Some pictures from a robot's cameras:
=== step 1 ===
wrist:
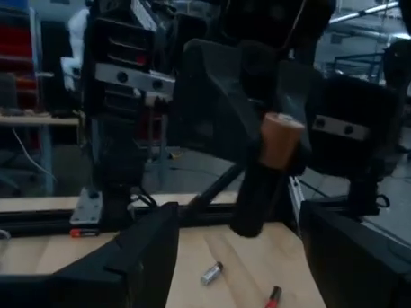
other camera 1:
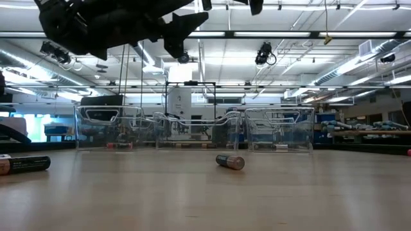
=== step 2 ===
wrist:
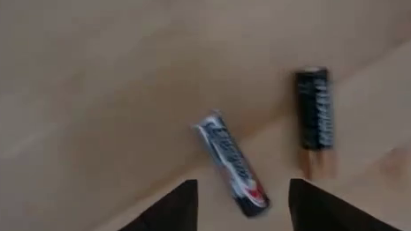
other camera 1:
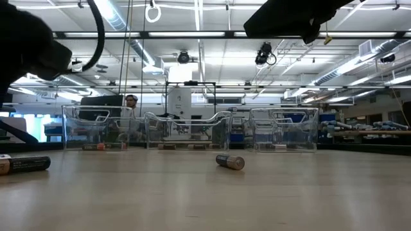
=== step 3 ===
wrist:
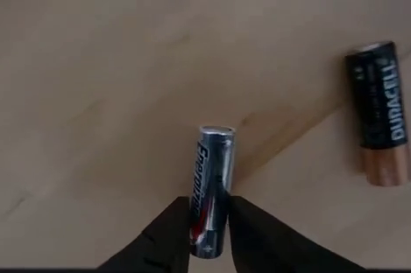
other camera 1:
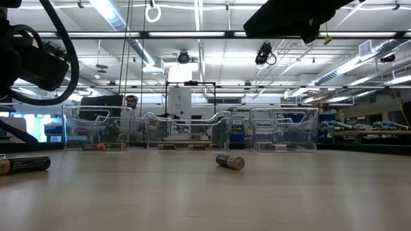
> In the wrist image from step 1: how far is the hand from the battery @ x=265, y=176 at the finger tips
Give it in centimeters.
Around 1.8 centimeters.
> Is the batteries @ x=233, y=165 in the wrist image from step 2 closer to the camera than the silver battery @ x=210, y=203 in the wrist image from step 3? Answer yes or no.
No.
